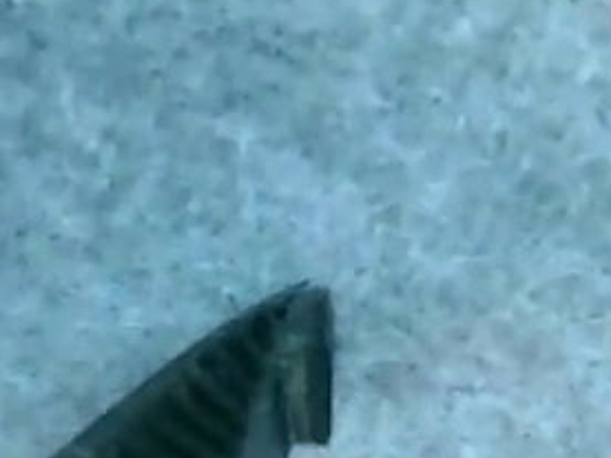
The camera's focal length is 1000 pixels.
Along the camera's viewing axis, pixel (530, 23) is 11.2 centimeters out.
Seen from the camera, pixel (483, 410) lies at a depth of 12.5 centimeters.
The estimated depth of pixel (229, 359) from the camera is 10.6 centimeters.
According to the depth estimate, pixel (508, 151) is 11.6 centimeters from the camera.
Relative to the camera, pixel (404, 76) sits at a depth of 11.3 centimeters.
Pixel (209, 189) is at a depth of 11.6 centimeters.
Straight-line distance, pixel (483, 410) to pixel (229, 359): 3.6 centimeters.
